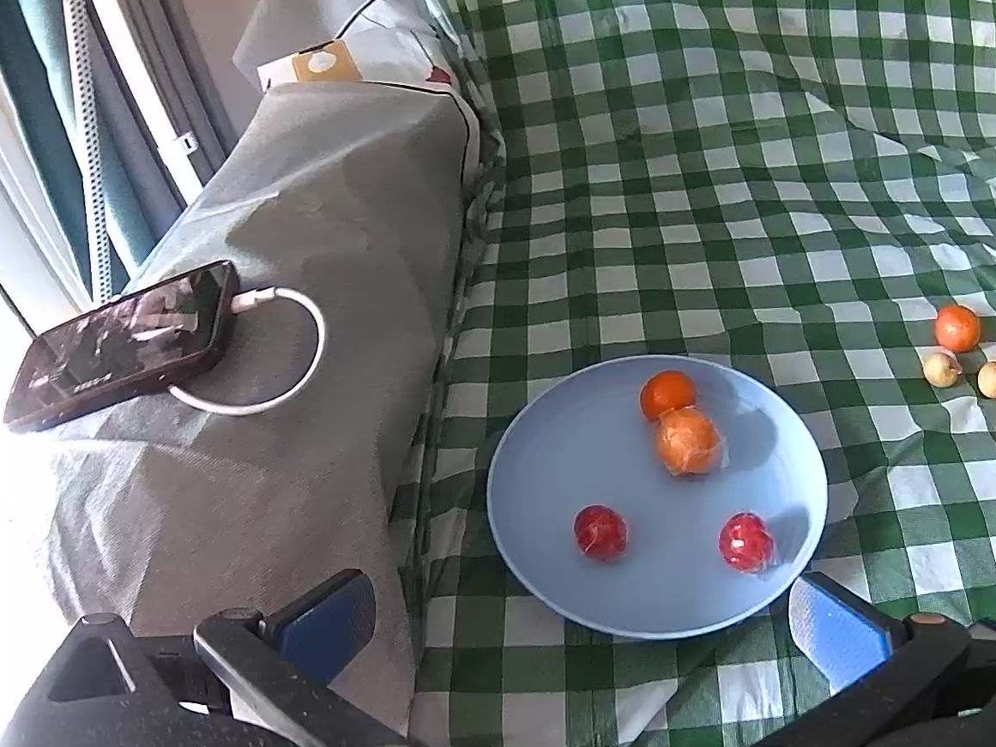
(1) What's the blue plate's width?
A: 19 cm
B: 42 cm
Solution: A
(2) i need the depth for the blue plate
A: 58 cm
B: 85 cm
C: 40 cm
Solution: C
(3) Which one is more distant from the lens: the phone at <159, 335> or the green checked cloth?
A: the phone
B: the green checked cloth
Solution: B
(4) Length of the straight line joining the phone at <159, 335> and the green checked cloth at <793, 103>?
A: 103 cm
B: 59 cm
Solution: B
